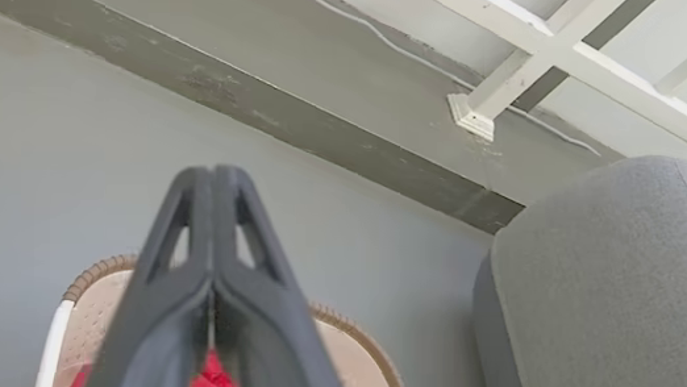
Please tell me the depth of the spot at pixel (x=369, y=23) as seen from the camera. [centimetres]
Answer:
110.4cm
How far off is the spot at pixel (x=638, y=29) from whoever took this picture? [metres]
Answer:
1.202m
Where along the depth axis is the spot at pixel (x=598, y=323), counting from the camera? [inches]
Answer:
25.4in
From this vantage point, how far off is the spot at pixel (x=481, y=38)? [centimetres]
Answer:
119.3cm
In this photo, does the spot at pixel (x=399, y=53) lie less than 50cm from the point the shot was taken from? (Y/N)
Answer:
N
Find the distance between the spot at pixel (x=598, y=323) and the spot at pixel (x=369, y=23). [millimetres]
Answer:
635mm
